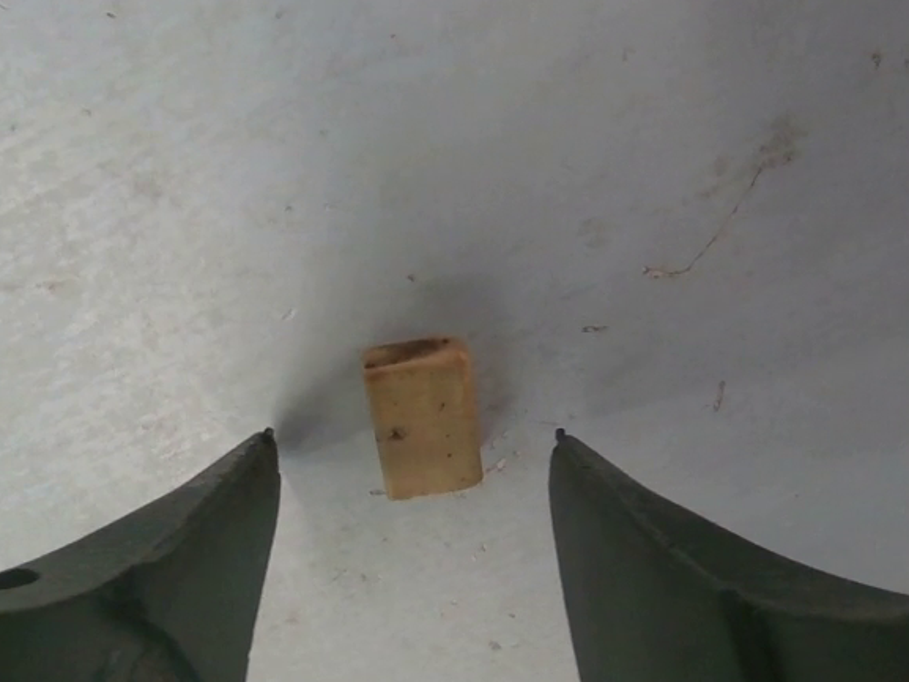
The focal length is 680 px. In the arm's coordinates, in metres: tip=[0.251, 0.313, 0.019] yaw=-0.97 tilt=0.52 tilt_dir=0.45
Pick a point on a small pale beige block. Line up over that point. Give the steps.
Small pale beige block: at (416, 370)
Spot straight below the gripper: (412, 447)
Offset right in the picture ≈ 0.001 m
Offset up in the picture ≈ 0.020 m
Picture right, in the arm's axes = (cos(yaw), sin(yaw)) = (cos(-0.97), sin(-0.97)) = (0.565, -0.825)
Picture up, in the arm's axes = (-sin(yaw), cos(yaw)) = (0.825, 0.565)
Move = offset right × picture right + offset up × picture up = 0.001 × (0.565, -0.825) + 0.020 × (0.825, 0.565) = (0.017, 0.010) m
New position = tip + move = (0.251, 0.313) + (0.017, 0.010) = (0.268, 0.323) m
Distance to move = √(0.017² + 0.010²) = 0.01972 m
Lined up to begin with (within 0.02 m)? 0.01972 < 0.02, so yes
